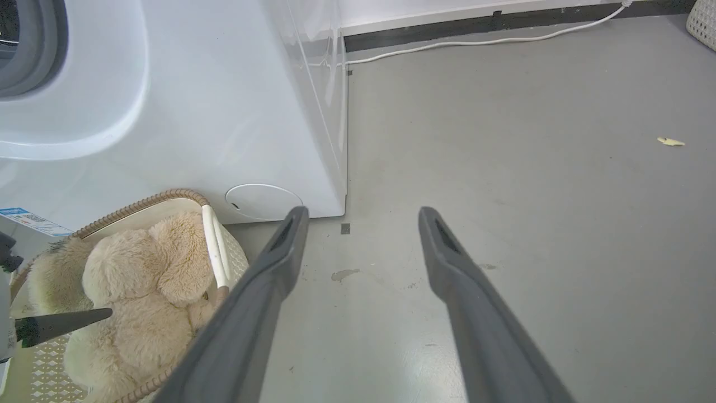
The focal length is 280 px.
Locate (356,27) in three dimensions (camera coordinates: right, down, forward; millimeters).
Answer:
(3, -445, 701)

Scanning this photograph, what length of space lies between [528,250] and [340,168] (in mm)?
319

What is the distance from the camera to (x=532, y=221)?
0.44 metres

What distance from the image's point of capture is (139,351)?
31.0 centimetres

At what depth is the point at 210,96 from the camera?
24.9cm

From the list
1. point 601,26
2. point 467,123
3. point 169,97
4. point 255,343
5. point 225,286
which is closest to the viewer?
point 255,343

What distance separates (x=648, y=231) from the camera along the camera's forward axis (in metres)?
0.40

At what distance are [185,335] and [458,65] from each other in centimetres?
76.2

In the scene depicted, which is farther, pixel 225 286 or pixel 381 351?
pixel 381 351

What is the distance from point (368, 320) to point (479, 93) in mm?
527

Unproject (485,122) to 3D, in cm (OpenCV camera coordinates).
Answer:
(26.8, -15.9, 56.0)

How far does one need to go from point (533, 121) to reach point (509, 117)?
45 mm

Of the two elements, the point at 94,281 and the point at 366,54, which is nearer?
the point at 94,281

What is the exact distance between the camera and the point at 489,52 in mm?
668

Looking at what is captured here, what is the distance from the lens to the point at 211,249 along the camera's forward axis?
0.982 ft

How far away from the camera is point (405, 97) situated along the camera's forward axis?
24.94 inches

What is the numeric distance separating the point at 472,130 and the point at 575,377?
1.417 feet

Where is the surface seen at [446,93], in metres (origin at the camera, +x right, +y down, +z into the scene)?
(0.207, -0.242, 0.620)

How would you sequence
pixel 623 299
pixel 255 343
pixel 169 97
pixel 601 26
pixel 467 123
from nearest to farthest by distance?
pixel 255 343
pixel 169 97
pixel 623 299
pixel 467 123
pixel 601 26

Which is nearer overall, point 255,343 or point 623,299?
point 255,343

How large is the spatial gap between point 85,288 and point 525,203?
2.129 feet

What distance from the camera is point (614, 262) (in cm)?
38.8

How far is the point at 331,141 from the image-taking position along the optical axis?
0.37 m
